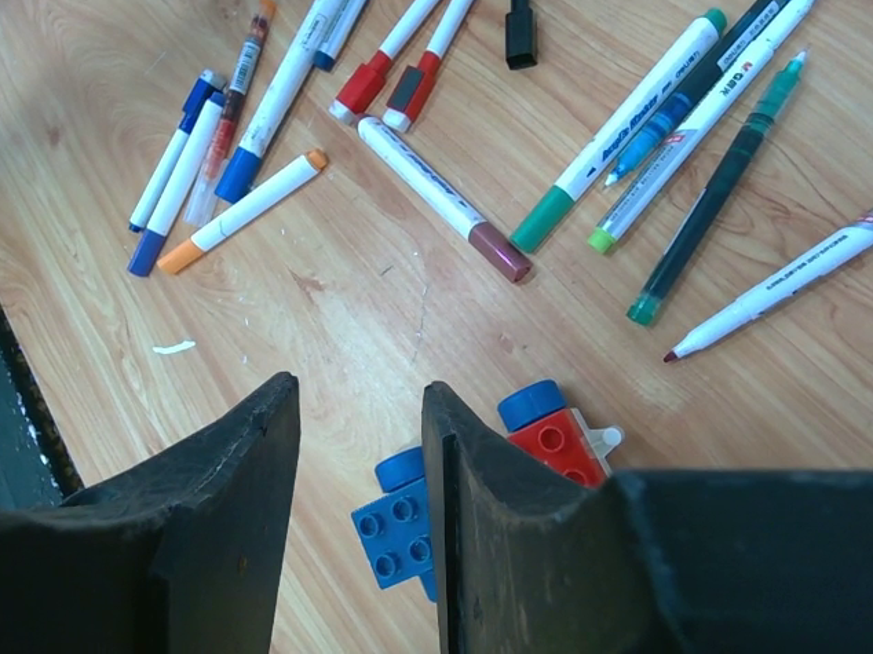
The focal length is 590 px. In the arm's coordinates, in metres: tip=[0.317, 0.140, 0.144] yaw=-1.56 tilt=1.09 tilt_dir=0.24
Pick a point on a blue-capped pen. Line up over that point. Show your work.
Blue-capped pen: pixel (211, 81)
Going straight down, the gripper lands at: (486, 404)
Offset right in the image ~ -0.161 m
Offset up in the image ~ 0.195 m
Image right, in the arm's axes = (cos(yaw), sin(yaw)) = (cos(-1.56), sin(-1.56)) = (0.011, -1.000)
Image up, in the arm's axes = (-sin(yaw), cos(yaw)) = (1.000, 0.011)
Move = offset right * image right + offset up * image up = -0.161 * (0.011, -1.000) + 0.195 * (1.000, 0.011) = (0.193, 0.163) m
Goal = tip + move = (0.317, 0.140) + (0.193, 0.163) = (0.510, 0.303) m
Distance to move = sqrt(0.193**2 + 0.163**2) = 0.253 m
Already lined up (within 0.02 m)? 0.253 >= 0.02, so no
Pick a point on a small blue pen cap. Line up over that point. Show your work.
Small blue pen cap: pixel (240, 172)
Going straight down, the gripper lands at: (486, 404)
Offset right in the image ~ -0.135 m
Offset up in the image ~ 0.131 m
Image right, in the arm's axes = (cos(yaw), sin(yaw)) = (cos(-1.56), sin(-1.56)) = (0.011, -1.000)
Image up, in the arm's axes = (-sin(yaw), cos(yaw)) = (1.000, 0.011)
Move = offset right * image right + offset up * image up = -0.135 * (0.011, -1.000) + 0.131 * (1.000, 0.011) = (0.130, 0.136) m
Goal = tip + move = (0.317, 0.140) + (0.130, 0.136) = (0.447, 0.276) m
Distance to move = sqrt(0.130**2 + 0.136**2) = 0.188 m
Already lined up (within 0.02 m)? 0.188 >= 0.02, so no
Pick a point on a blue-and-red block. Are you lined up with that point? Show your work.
Blue-and-red block: pixel (390, 522)
Going straight down, the gripper lands at: (486, 404)
Offset right in the image ~ -0.029 m
Offset up in the image ~ -0.047 m
Image right, in the arm's axes = (cos(yaw), sin(yaw)) = (cos(-1.56), sin(-1.56)) = (0.011, -1.000)
Image up, in the arm's axes = (-sin(yaw), cos(yaw)) = (1.000, 0.011)
Move = offset right * image right + offset up * image up = -0.029 * (0.011, -1.000) + (-0.047) * (1.000, 0.011) = (-0.047, 0.028) m
Goal = tip + move = (0.317, 0.140) + (-0.047, 0.028) = (0.270, 0.168) m
Distance to move = sqrt((-0.047)**2 + 0.028**2) = 0.055 m
Lined up (within 0.02 m)? 0.055 >= 0.02, so no
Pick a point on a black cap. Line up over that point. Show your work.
Black cap: pixel (519, 19)
Going straight down, the gripper lands at: (486, 404)
Offset right in the image ~ 0.025 m
Offset up in the image ~ 0.175 m
Image right, in the arm's axes = (cos(yaw), sin(yaw)) = (cos(-1.56), sin(-1.56)) = (0.011, -1.000)
Image up, in the arm's axes = (-sin(yaw), cos(yaw)) = (1.000, 0.011)
Move = offset right * image right + offset up * image up = 0.025 * (0.011, -1.000) + 0.175 * (1.000, 0.011) = (0.175, -0.023) m
Goal = tip + move = (0.317, 0.140) + (0.175, -0.023) = (0.492, 0.117) m
Distance to move = sqrt(0.175**2 + (-0.023)**2) = 0.177 m
Already lined up (within 0.02 m)? 0.177 >= 0.02, so no
